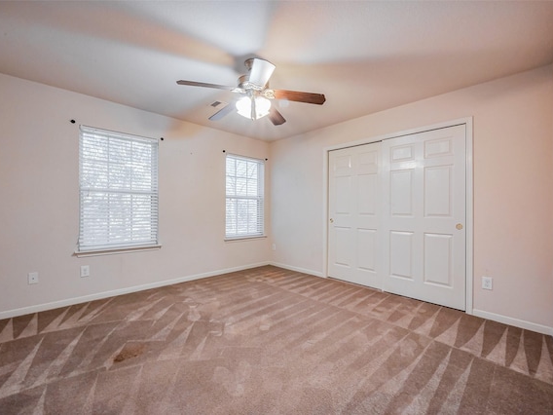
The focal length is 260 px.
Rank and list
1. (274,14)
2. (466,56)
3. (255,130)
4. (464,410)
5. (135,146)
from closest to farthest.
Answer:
1. (464,410)
2. (274,14)
3. (466,56)
4. (135,146)
5. (255,130)

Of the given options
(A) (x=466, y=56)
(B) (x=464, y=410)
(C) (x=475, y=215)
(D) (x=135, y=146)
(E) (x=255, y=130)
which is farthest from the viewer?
(E) (x=255, y=130)

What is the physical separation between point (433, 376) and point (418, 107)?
9.24ft

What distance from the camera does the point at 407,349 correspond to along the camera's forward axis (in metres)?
2.03

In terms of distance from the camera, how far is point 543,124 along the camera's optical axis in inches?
91.5

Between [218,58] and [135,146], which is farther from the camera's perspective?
[135,146]

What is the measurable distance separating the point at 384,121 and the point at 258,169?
239cm

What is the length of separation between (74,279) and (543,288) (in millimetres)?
4811

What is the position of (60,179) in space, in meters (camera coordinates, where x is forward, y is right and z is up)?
(2.87, -2.43, 0.31)

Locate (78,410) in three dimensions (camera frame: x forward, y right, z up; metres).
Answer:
(1.40, -1.09, -1.12)

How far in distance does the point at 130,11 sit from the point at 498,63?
303cm

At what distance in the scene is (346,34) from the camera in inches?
75.7

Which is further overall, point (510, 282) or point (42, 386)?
point (510, 282)

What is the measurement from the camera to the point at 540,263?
91.8 inches

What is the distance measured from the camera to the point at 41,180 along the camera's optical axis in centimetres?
276

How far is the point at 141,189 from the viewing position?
351 cm

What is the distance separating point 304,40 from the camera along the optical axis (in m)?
1.99

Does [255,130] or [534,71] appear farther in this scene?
[255,130]

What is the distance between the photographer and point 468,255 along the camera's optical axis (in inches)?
108

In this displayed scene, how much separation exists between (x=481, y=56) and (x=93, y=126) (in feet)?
13.3

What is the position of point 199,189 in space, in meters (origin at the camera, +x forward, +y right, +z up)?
(4.05, -1.23, 0.28)

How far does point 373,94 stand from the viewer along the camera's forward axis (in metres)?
2.94

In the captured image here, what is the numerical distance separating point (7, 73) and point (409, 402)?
438 cm
